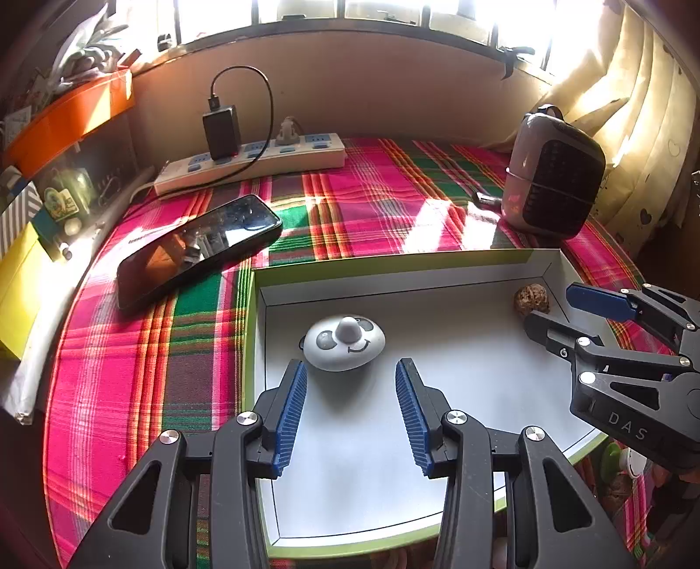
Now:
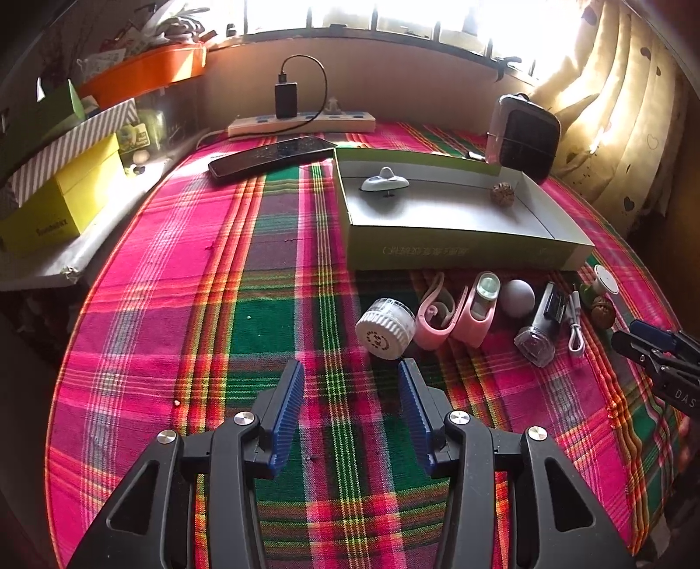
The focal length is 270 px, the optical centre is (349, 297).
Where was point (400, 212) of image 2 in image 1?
[366, 397]
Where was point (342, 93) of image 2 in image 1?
[303, 107]
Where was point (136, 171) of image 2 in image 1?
[64, 255]
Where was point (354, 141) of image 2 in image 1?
[312, 193]
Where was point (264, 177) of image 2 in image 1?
[173, 304]
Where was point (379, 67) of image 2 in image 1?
[351, 67]
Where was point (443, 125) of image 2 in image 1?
[438, 138]
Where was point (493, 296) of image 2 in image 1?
out of view
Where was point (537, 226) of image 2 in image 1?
hidden
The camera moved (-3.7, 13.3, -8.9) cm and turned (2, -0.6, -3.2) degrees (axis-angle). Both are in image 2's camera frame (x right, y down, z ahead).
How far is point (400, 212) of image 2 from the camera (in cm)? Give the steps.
Match in image 1: (366, 397)
Lens distortion: small
Corrected for the turn = (366, 397) rotated by (-2, 0.6, 3.2) degrees = (363, 409)
Shift in y = 409 - 212 = 197 px
Pixels from centre = 409 - 297 = 112 px
Depth = (focal length × move down - pixels from centre × move ahead) / shift = (270 × 13.3 - 112 × (-8.9)) / 197 = (3591 - (-996.8)) / 197 = 4587.8 / 197 = 23.3 cm
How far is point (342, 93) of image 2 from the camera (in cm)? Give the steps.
Match in image 1: (303, 107)
Lens distortion: too large to triangulate
Estimated depth ≈ 46.0 cm
